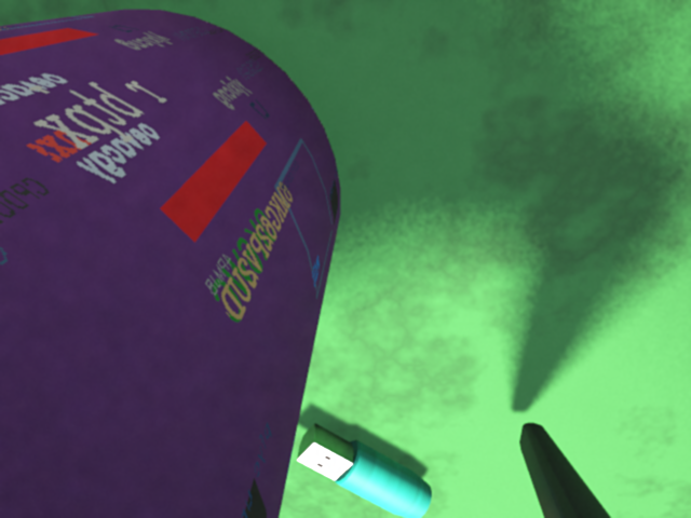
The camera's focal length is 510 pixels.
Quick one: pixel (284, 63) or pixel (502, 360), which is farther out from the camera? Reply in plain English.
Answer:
pixel (502, 360)
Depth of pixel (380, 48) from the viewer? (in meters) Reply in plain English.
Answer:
Approximately 0.09 metres.
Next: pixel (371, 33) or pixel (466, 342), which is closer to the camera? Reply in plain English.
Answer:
Looks like pixel (371, 33).
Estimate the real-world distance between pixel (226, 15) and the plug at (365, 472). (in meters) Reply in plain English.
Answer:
The distance is about 0.11 metres.
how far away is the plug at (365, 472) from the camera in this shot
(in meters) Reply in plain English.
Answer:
Maybe 0.13 metres.
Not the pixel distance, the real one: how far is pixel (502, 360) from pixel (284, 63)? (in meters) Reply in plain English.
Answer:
It's about 0.08 metres.
